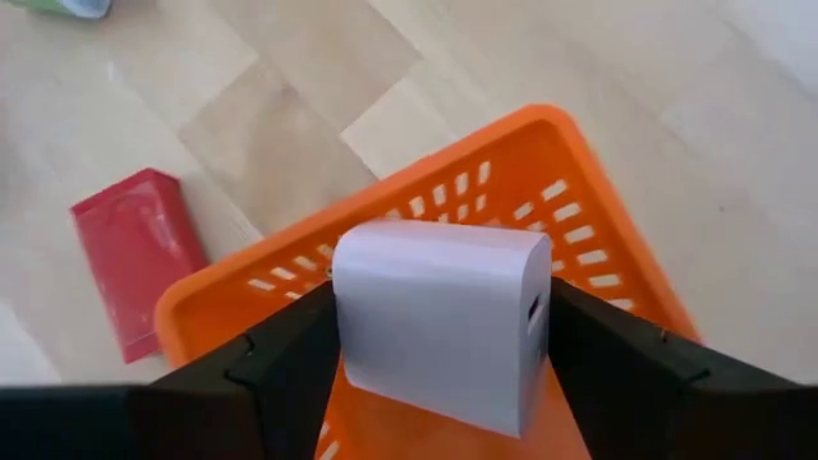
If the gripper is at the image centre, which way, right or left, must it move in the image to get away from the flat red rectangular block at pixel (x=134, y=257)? right
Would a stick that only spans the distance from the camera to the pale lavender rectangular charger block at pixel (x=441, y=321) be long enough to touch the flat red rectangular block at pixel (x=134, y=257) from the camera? no
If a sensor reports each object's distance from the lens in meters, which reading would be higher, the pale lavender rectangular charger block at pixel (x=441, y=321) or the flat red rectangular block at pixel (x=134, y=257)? the flat red rectangular block
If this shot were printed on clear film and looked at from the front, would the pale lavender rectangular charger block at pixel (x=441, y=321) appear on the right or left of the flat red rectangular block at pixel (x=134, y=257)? right
